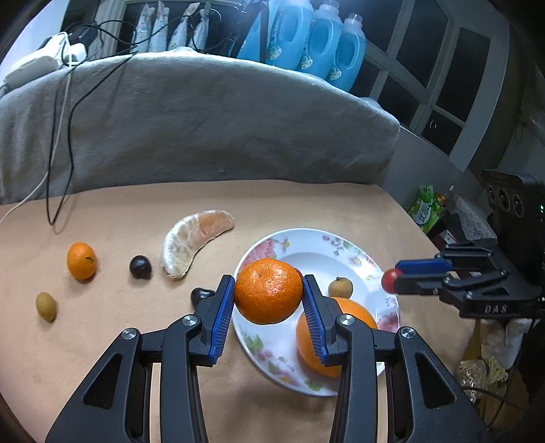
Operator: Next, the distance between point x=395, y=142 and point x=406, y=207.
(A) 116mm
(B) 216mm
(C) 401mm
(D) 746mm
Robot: C
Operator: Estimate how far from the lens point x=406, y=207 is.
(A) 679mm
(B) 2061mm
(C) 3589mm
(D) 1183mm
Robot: A
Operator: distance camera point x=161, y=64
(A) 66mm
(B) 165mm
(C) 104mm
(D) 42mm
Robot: B
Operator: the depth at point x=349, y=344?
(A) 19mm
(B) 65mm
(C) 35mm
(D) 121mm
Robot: B
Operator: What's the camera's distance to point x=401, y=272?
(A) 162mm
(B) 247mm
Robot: A
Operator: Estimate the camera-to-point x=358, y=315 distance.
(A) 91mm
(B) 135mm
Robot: B
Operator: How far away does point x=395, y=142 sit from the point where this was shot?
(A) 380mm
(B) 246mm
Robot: A
